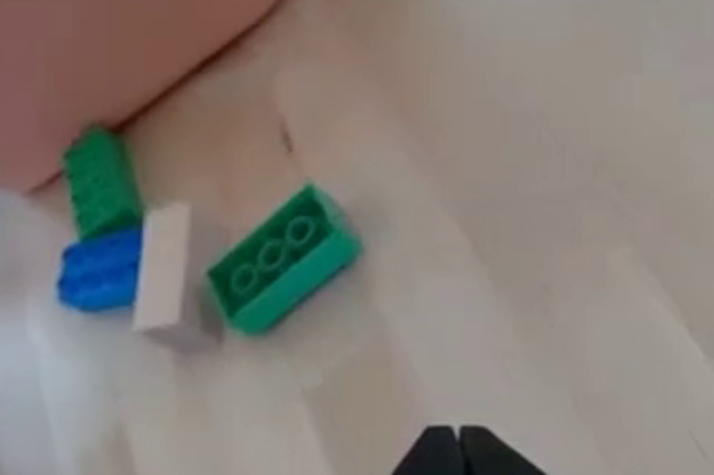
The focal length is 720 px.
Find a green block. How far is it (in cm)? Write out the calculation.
Location: (282, 262)
Edges: (222, 314), (337, 215)
Size in pixels = √((337 - 222)² + (314 - 215)²) = 152 px
Actual size ≈ 6.6 cm
Depth = focal length · actual size / size in pixels = 720 · 6.6 / 152 = 31.3 cm
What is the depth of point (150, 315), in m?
0.317
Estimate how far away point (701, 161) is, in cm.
25.5
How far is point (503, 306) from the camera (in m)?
0.274
